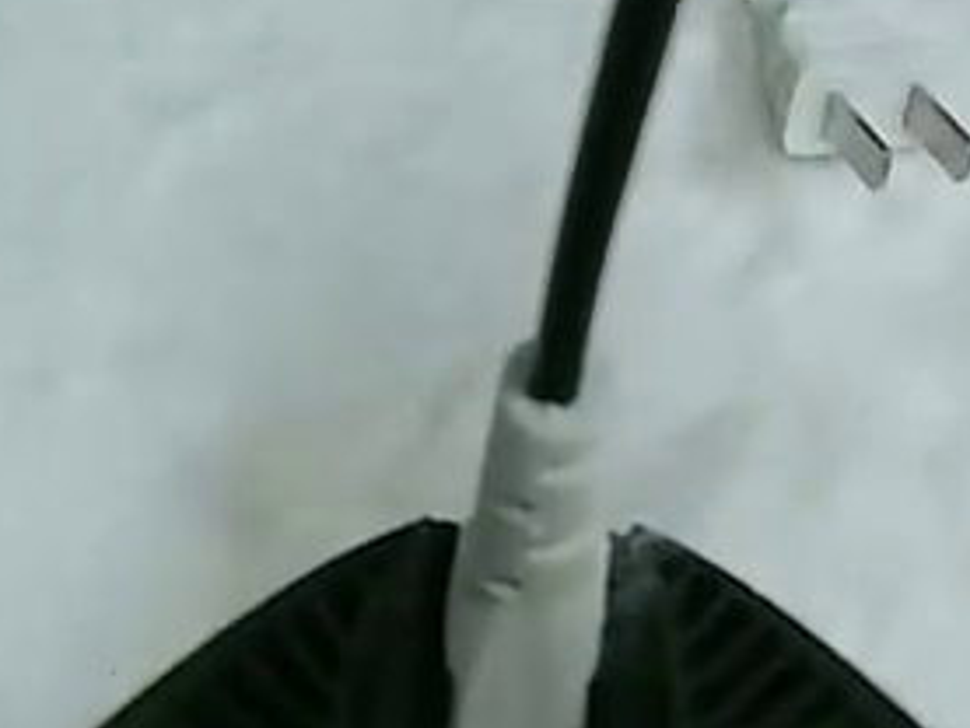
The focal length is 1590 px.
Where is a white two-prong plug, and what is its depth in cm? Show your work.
Position in the image: (838, 85)
Edges: (789, 151), (882, 32)
Size in the image = sqrt((882 - 789)^2 + (151 - 32)^2) = 151 px
Actual size: about 2.1 cm
Depth = focal length * actual size / size in the image = 1590 * 2.1 / 151 = 22.1 cm
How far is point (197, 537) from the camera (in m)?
0.207
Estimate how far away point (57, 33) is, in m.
0.268
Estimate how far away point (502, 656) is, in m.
0.123
